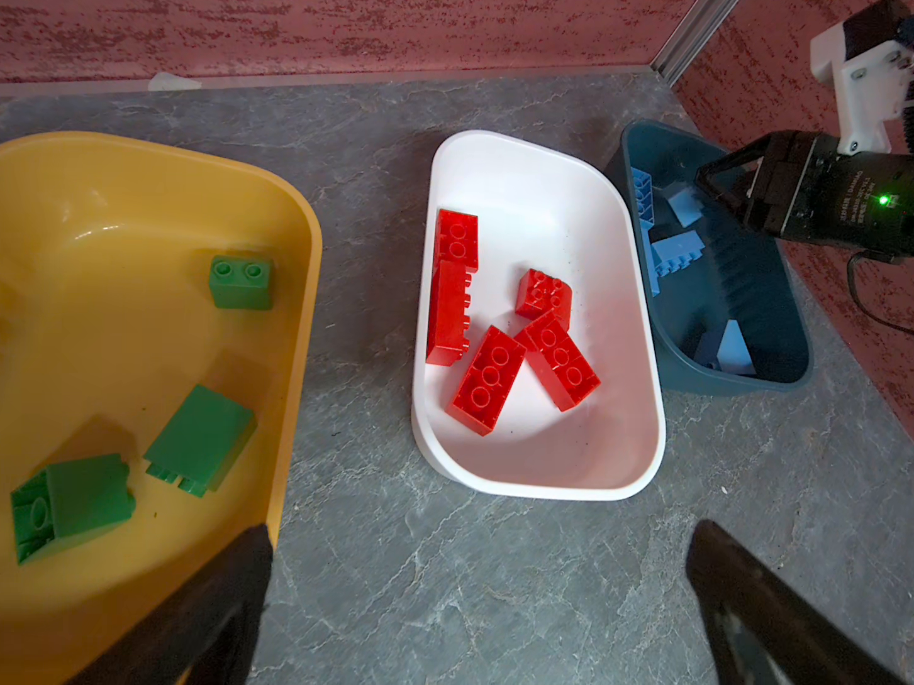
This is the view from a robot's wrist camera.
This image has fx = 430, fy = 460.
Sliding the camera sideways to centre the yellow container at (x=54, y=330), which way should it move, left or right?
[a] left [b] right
a
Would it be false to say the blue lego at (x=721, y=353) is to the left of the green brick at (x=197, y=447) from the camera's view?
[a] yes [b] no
a
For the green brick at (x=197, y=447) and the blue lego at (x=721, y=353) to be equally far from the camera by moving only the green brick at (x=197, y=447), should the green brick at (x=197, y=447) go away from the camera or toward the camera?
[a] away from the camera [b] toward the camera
a
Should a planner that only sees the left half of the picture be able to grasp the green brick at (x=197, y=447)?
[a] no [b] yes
b
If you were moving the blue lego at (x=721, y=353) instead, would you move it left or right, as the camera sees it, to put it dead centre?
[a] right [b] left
b
